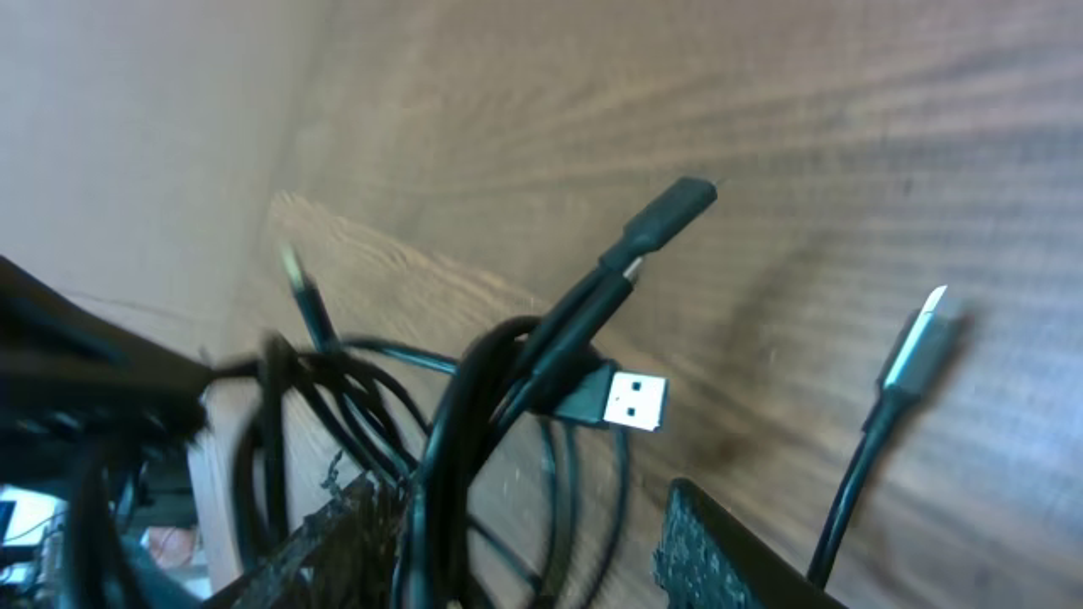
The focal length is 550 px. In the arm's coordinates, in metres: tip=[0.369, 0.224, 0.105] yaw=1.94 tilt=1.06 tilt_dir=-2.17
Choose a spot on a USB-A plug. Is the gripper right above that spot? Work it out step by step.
USB-A plug: pixel (630, 401)
Going straight down, the gripper lands at: (803, 510)
Error right in the image ≈ -0.006 m
Error up in the image ≈ 0.024 m
Image right, in the arm's axes = (cos(yaw), sin(yaw)) = (cos(1.94), sin(1.94)) = (-0.361, 0.933)
Image up, in the arm's axes = (-sin(yaw), cos(yaw)) = (-0.933, -0.361)
Move = error right × image right + error up × image up = -0.006 × (-0.361, 0.933) + 0.024 × (-0.933, -0.361) = (-0.020, -0.014) m
New position = tip + move = (0.369, 0.224) + (-0.020, -0.014) = (0.349, 0.210) m
Length of the move = √((-0.020)² + (-0.014)²) = 0.024 m
Lined up (within 0.02 m)? 0.024 ≥ 0.02, so no
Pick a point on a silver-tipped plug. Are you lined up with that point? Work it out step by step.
Silver-tipped plug: pixel (918, 339)
Going straight down, the gripper lands at: (803, 510)
Error right in the image ≈ 0.041 m
Error up in the image ≈ 0.045 m
Image right, in the arm's axes = (cos(yaw), sin(yaw)) = (cos(1.94), sin(1.94)) = (-0.361, 0.933)
Image up, in the arm's axes = (-sin(yaw), cos(yaw)) = (-0.933, -0.361)
Move = error right × image right + error up × image up = 0.041 × (-0.361, 0.933) + 0.045 × (-0.933, -0.361) = (-0.057, 0.022) m
New position = tip + move = (0.369, 0.224) + (-0.057, 0.022) = (0.312, 0.246) m
Length of the move = √((-0.057)² + 0.022²) = 0.061 m
Lined up (within 0.02 m)? 0.061 ≥ 0.02, so no
